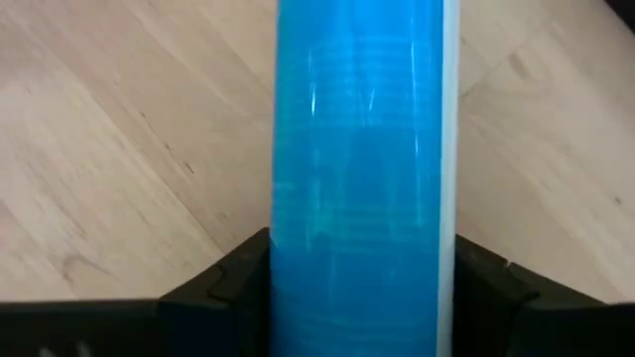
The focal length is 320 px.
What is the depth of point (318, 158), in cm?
7.1
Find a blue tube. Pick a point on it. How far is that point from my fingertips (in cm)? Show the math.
Where the fingertips would meet: at (350, 234), depth ≈ 10.9 cm
Blue tube: at (363, 169), depth ≈ 6.9 cm
Forward = object depth - fingertip depth = 6.9 - 10.9 = -4.0 cm
Right of the fingertips ≈ -0.1 cm
Down from the fingertips ≈ -2.1 cm
Total distance = sqrt(forward^2 + right^2 + down^2) = sqrt((-4.0)^2 + (-0.1)^2 + (-2.1)^2) = 4.5 cm
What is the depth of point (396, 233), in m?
0.069
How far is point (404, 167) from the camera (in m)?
0.069
